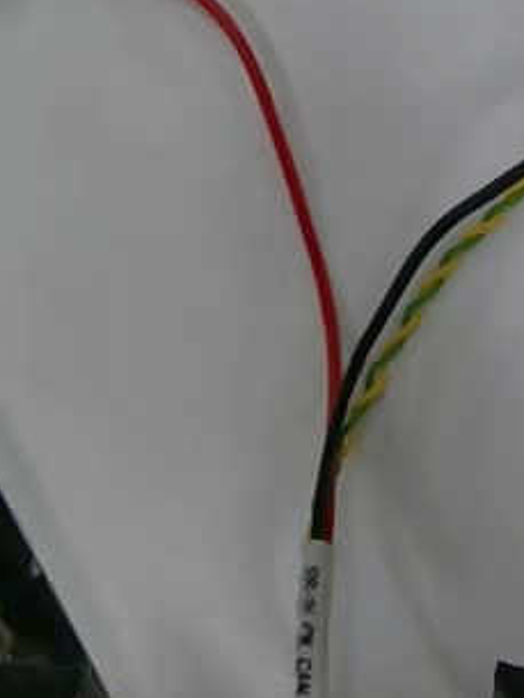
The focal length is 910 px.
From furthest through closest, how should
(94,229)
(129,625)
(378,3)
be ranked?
1. (129,625)
2. (94,229)
3. (378,3)

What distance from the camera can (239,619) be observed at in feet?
0.495

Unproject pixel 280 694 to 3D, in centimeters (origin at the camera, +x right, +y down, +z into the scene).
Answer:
(0.3, 5.6, 15.3)

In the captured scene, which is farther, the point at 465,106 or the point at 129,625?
the point at 129,625

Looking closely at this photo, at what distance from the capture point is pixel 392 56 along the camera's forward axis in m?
0.118

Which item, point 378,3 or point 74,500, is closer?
point 378,3

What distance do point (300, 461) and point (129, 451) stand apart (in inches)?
1.11

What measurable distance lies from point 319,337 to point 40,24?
62 mm

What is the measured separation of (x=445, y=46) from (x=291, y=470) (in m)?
0.066

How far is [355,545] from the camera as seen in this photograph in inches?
5.56

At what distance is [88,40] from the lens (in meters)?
0.129

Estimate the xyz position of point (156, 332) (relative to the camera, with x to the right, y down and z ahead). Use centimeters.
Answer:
(-1.6, -0.3, 14.0)

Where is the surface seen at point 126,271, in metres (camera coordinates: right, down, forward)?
(-0.021, -0.012, 0.138)

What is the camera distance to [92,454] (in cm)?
15.0

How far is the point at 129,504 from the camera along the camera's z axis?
0.494 feet

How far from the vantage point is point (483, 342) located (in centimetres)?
12.6

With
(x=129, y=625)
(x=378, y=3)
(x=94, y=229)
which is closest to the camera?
(x=378, y=3)

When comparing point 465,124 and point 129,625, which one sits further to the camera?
point 129,625

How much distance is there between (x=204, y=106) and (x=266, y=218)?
18 millimetres

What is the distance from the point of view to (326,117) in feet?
0.402

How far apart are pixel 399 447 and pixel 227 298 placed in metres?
0.033

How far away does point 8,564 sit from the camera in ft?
0.519
